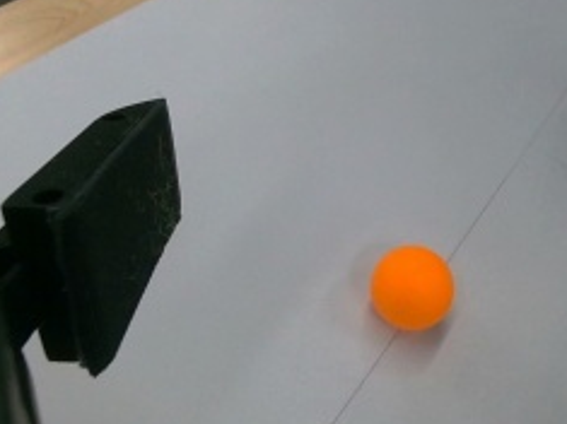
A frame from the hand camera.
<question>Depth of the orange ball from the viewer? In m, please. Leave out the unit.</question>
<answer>0.240</answer>
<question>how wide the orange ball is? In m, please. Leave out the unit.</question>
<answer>0.038</answer>
